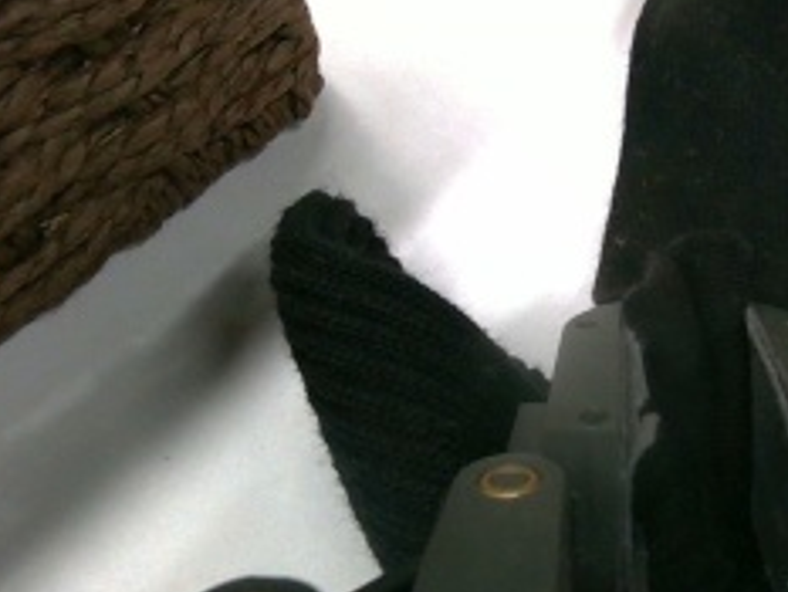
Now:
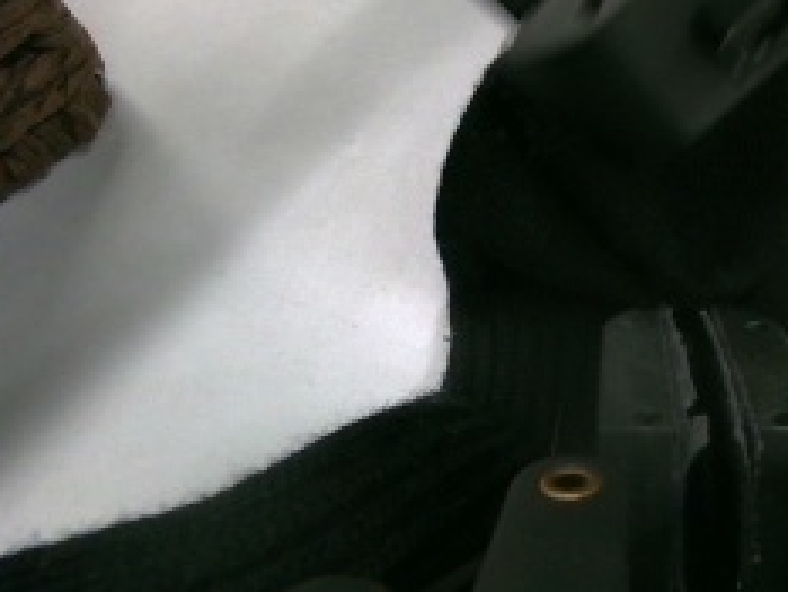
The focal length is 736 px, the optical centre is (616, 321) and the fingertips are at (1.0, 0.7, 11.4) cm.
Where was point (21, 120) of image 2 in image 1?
[263, 96]
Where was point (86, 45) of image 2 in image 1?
[313, 35]
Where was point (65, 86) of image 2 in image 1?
[297, 69]
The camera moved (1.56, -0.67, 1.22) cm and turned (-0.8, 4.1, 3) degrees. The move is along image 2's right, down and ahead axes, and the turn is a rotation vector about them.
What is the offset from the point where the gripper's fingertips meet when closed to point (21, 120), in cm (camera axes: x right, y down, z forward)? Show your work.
Match in image 1: (263, 96)
Lens distortion: small
With the camera's turn undone = (263, 96) rotated by (0.8, -4.1, -3) degrees = (182, 97)
Shift in x = 182 - 21 = 161 px
Pixels from centre = 182 - 616 = -434 px
Depth = (focal length × move right - pixels from centre × move ahead) / shift = (736 × 1.56 - (-434) × 1.22) / 161 = (1148.16 - (-529.48)) / 161 = 1677.64 / 161 = 10.4 cm
Right of the camera = (x - centre x) × depth / focal length = (21 - 616) × 10.4 / 736 = -8.4 cm
Down from the camera = (y - centre y) × depth / focal length = (120 - 321) × 10.4 / 736 = -2.8 cm
From the fingertips = (right, down, depth) - fingertips = (-8.4, -2.8, 10.4) - (1.0, 0.7, 11.4) = (-9.4, -3.5, -1.0) cm
If I closed now, would that point be between the fingertips? no
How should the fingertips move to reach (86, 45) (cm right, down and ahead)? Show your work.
Match in image 1: (313, 35)
Lens distortion: small
With the camera's turn undone = (313, 35) rotated by (0.8, -4.1, -3) degrees = (232, 32)
Shift in x = 232 - 86 = 146 px
Pixels from centre = 232 - 616 = -384 px
Depth = (focal length × move right - pixels from centre × move ahead) / shift = (736 × 1.56 - (-384) × 1.22) / 146 = (1148.16 - (-468.48)) / 146 = 1616.64 / 146 = 11.1 cm
Right of the camera = (x - centre x) × depth / focal length = (86 - 616) × 11.1 / 736 = -8.0 cm
Down from the camera = (y - centre y) × depth / focal length = (45 - 321) × 11.1 / 736 = -4.2 cm
From the fingertips = (right, down, depth) - fingertips = (-8.0, -4.2, 11.1) - (1.0, 0.7, 11.4) = (-9.0, -4.9, -0.3) cm
If I closed now, would that point be between the fingertips? no
